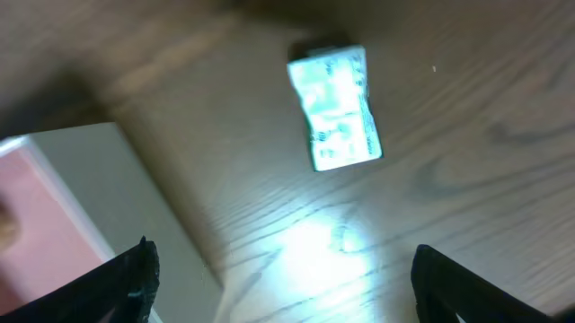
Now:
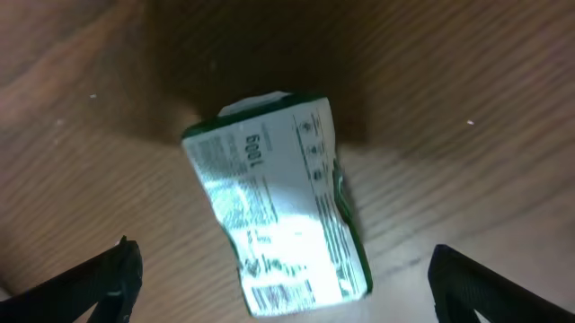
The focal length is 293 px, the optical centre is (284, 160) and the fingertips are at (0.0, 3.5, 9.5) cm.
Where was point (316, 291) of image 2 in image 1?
[355, 150]
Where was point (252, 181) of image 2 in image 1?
[326, 86]
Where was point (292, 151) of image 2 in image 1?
[347, 70]
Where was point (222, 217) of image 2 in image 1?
[306, 107]
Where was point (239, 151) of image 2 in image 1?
[319, 69]
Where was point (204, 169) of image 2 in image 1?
[299, 79]
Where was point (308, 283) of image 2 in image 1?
[351, 146]
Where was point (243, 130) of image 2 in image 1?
[322, 59]
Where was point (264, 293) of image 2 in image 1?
[326, 153]
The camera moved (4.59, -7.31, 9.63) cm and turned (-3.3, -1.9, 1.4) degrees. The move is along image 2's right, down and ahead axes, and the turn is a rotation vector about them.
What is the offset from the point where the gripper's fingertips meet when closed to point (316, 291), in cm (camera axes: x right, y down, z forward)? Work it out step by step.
Same point in image 1: (355, 150)
Lens distortion: small
With the camera's turn undone = (355, 150) rotated by (3.3, 1.9, -1.4) degrees = (365, 131)
Parallax in y = 131 - 291 = -160 px
Pixels from centre = 131 - 160 = -29 px
Depth = (focal length * move down - pixels from centre * move ahead) / parallax = (293 * (-7.31) - (-29) * 9.63) / (-160) = (-2141.83 - (-279.27)) / (-160) = -1862.56 / (-160) = 11.6 cm
Right of the camera = (x - centre x) * depth / focal length = (316 - 284) * 11.6 / 293 = 1.3 cm
Down from the camera = (y - centre y) * depth / focal length = (291 - 160) * 11.6 / 293 = 5.2 cm
From the fingertips = (right, down, depth) - fingertips = (1.3, 5.2, 11.6) - (0.0, 3.5, 9.5) = (1.3, 1.7, 2.1) cm
Would closing now pinch that exact spot? no
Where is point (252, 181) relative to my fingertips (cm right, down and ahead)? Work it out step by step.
Same point in image 1: (326, 86)
Lens distortion: small
With the camera's turn undone = (326, 86) rotated by (3.3, 1.9, -1.4) degrees = (335, 66)
Parallax in y = 66 - 181 = -115 px
Pixels from centre = 66 - 160 = -94 px
Depth = (focal length * move down - pixels from centre * move ahead) / parallax = (293 * (-7.31) - (-94) * 9.63) / (-115) = (-2141.83 - (-905.22)) / (-115) = -1236.61 / (-115) = 10.8 cm
Right of the camera = (x - centre x) * depth / focal length = (252 - 284) * 10.8 / 293 = -1.2 cm
Down from the camera = (y - centre y) * depth / focal length = (181 - 160) * 10.8 / 293 = 0.8 cm
From the fingertips = (right, down, depth) - fingertips = (-1.2, 0.8, 10.8) - (0.0, 3.5, 9.5) = (-1.2, -2.7, 1.3) cm
Would closing now pinch that exact spot? no
